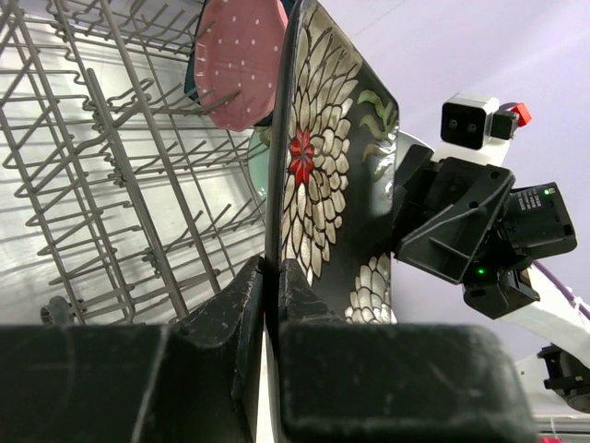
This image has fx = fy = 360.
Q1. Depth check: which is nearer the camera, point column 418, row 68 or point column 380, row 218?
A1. Point column 380, row 218 is nearer.

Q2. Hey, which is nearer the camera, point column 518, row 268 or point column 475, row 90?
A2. Point column 518, row 268 sits closer.

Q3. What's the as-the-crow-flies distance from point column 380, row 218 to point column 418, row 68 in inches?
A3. Roughly 27.4 in in a straight line.

